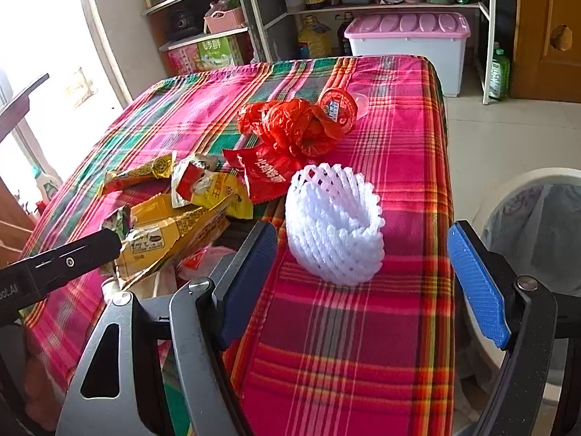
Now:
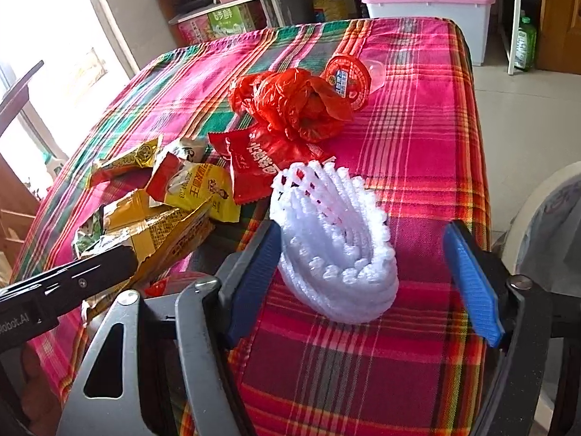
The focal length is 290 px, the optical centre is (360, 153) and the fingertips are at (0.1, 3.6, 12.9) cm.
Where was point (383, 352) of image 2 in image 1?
[373, 307]
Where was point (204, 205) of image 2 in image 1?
[221, 205]
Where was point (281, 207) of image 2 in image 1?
[297, 198]
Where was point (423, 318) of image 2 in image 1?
[403, 281]
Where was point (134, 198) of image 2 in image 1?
[159, 200]
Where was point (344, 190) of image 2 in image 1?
[348, 183]
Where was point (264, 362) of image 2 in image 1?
[278, 324]
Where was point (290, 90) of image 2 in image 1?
[296, 116]
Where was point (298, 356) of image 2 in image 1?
[307, 316]
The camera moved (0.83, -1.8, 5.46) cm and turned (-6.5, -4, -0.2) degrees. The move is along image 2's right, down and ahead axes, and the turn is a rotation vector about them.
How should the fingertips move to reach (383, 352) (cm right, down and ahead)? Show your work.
In image 1: (373, 307)
Lens distortion: too large to triangulate
Estimated depth ≈ 11.3 cm
Right of the camera ≈ 1.1 cm
Down from the camera ≈ 9.4 cm
From the fingertips = (right, down, depth) − fingertips = (1.1, 9.4, 11.3) − (0.1, 3.6, 12.9) = (1.0, 5.8, -1.6) cm
Between the fingers? no
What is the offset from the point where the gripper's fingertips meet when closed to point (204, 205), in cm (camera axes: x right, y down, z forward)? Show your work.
In image 1: (221, 205)
Lens distortion: too large to triangulate
Estimated depth ≈ 16.5 cm
Right of the camera ≈ -10.0 cm
Down from the camera ≈ 3.3 cm
From the fingertips = (right, down, depth) − fingertips = (-10.0, 3.3, 16.5) − (0.1, 3.6, 12.9) = (-10.1, -0.3, 3.6) cm
Between the fingers? no
